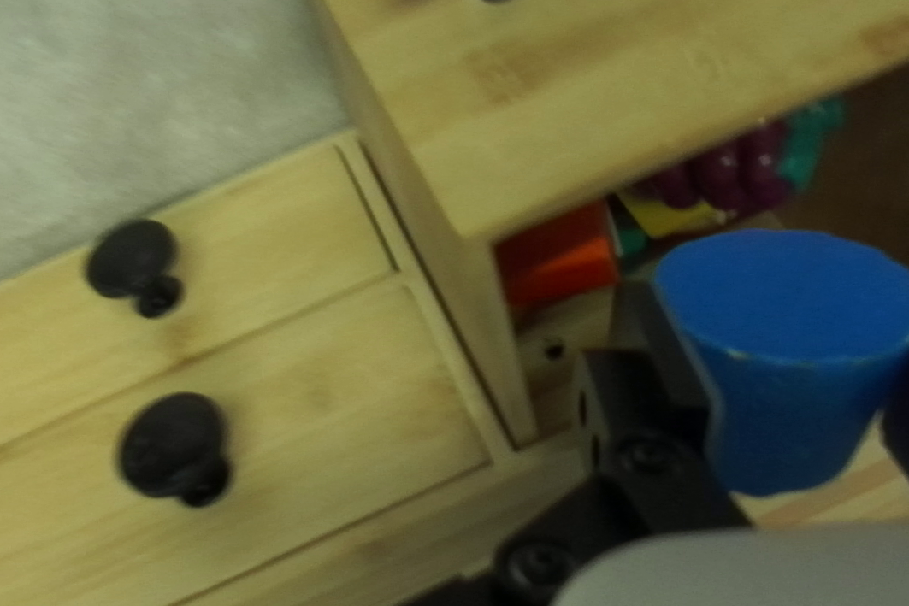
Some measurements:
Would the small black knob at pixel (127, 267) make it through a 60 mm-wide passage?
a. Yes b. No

a

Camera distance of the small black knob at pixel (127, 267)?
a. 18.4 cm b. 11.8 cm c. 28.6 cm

c

